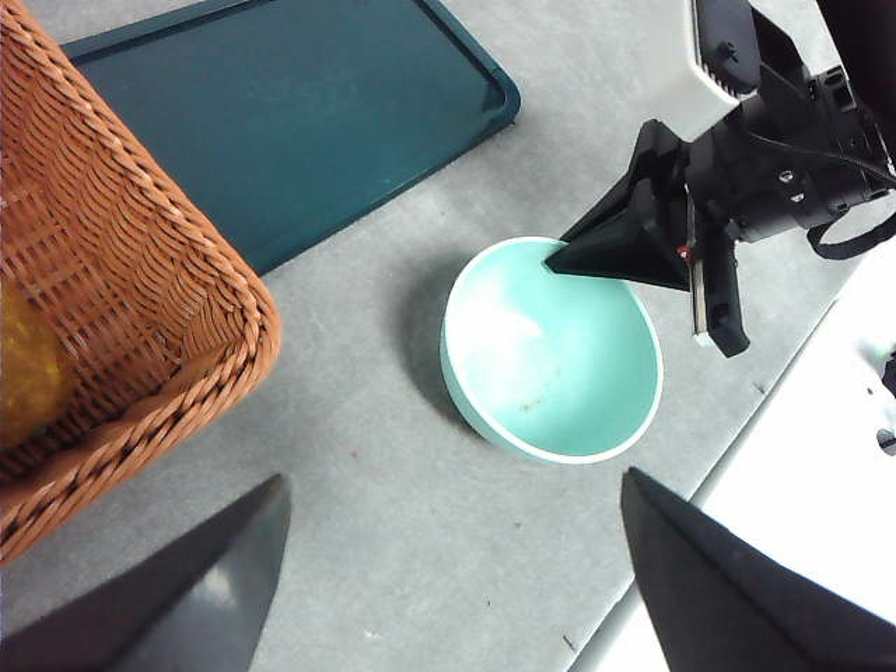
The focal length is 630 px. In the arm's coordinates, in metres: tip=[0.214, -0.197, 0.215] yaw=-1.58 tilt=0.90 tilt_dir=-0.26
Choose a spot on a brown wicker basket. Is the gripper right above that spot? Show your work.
Brown wicker basket: at (163, 318)
Where the gripper would land: (333, 604)
Offset right in the image ≈ -0.092 m
Offset up in the image ≈ 0.115 m
Image right, in the arm's axes = (cos(yaw), sin(yaw)) = (cos(-1.58), sin(-1.58)) = (-0.009, -1.000)
Image up, in the arm's axes = (-sin(yaw), cos(yaw)) = (1.000, -0.009)
Move = offset right × image right + offset up × image up = -0.092 × (-0.009, -1.000) + 0.115 × (1.000, -0.009) = (0.116, 0.091) m
New position = tip + move = (0.214, -0.197) + (0.116, 0.091) = (0.330, -0.106) m
Length of the move = √(0.116² + 0.091²) = 0.147 m
Lined up (within 0.02 m)? 0.147 ≥ 0.02, so no
